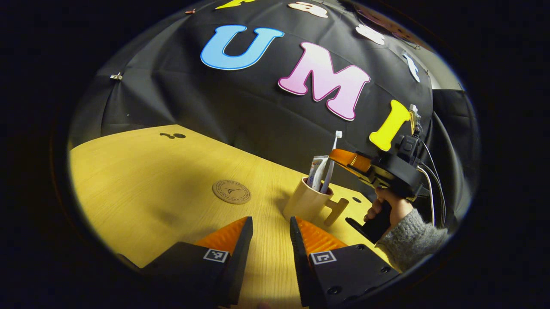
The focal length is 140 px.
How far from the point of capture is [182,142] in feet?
1.417

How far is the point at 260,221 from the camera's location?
0.783 feet

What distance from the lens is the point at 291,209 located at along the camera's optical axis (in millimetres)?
278

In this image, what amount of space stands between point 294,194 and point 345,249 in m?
0.213

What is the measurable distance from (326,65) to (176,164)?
656mm

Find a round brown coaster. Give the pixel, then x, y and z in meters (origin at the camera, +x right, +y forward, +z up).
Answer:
(232, 191), at (-0.099, 0.303, -0.090)

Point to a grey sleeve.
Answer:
(410, 240)

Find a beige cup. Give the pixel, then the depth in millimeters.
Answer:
(306, 201), 256 millimeters

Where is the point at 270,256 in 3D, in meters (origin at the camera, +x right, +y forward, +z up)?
(-0.005, 0.159, -0.172)

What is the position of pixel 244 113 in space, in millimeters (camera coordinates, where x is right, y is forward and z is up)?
(-124, 535, 209)

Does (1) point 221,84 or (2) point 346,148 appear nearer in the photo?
(1) point 221,84

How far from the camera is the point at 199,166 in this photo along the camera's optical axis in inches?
13.49

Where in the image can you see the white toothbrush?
(332, 162)

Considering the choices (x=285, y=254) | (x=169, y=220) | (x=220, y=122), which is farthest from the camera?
(x=220, y=122)

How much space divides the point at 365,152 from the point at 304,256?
2.227ft

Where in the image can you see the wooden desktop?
(150, 180)

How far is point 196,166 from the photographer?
1.098 ft

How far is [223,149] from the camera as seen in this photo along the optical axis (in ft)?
1.813

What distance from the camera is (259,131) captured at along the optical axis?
1.889ft

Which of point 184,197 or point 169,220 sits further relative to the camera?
point 184,197

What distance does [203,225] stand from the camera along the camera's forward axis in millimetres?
172

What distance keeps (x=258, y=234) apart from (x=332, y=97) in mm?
573
